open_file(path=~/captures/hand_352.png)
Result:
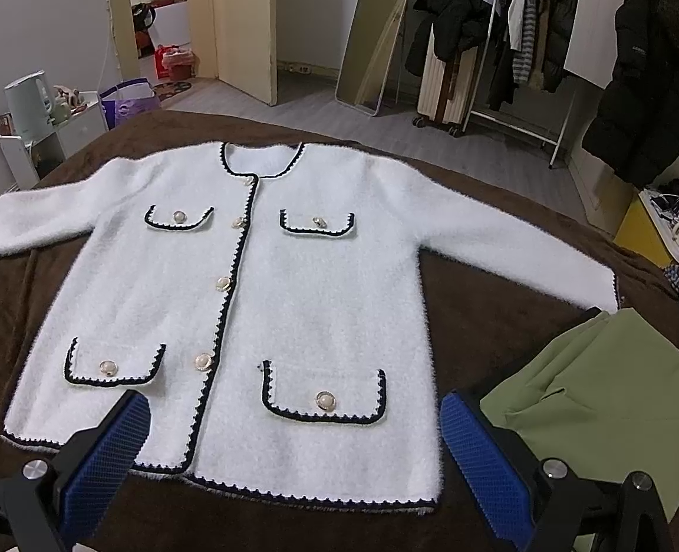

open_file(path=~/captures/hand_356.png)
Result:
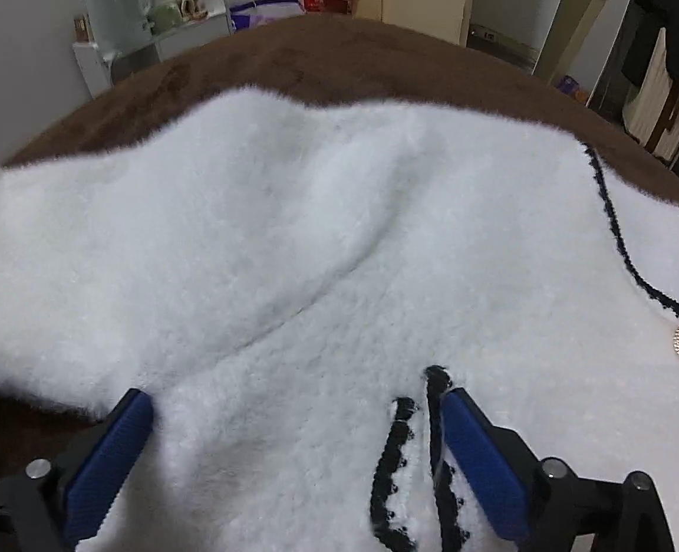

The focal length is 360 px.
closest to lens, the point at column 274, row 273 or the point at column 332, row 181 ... the point at column 274, row 273
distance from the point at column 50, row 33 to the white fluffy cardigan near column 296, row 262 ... 1.1 m
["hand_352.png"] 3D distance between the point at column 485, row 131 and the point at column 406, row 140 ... 0.6 m
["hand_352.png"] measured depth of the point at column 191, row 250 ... 0.5 m
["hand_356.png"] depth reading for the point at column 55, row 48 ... 0.6 m
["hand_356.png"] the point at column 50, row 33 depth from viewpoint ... 0.6 m
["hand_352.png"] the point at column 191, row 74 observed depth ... 2.3 m
